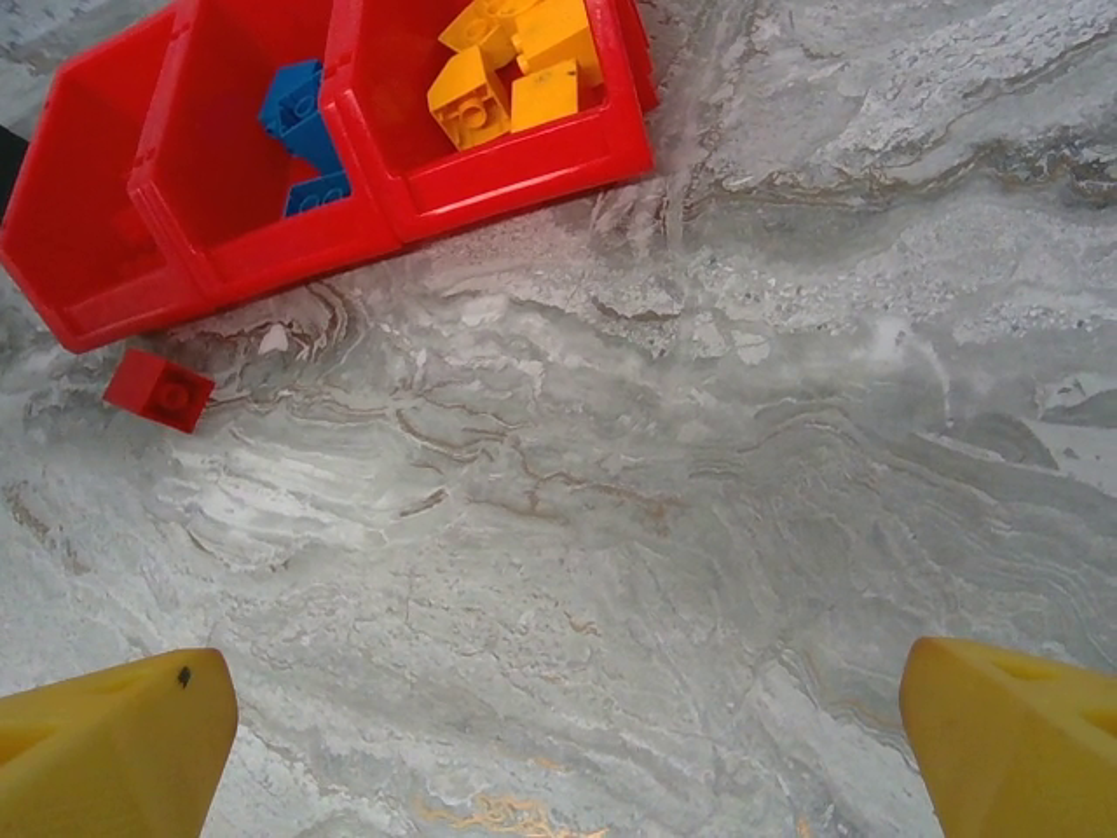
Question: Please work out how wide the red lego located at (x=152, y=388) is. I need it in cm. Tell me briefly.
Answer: Maybe 3.0 cm.

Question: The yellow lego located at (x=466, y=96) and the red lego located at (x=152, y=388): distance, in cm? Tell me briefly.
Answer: Straight line: 21.7 cm.

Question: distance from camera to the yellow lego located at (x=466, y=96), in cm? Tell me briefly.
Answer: Looks like 32.0 cm.

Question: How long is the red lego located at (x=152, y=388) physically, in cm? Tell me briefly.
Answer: About 5.0 cm, I think.

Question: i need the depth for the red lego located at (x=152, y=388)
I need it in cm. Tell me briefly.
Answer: Somewhere near 34.9 cm.

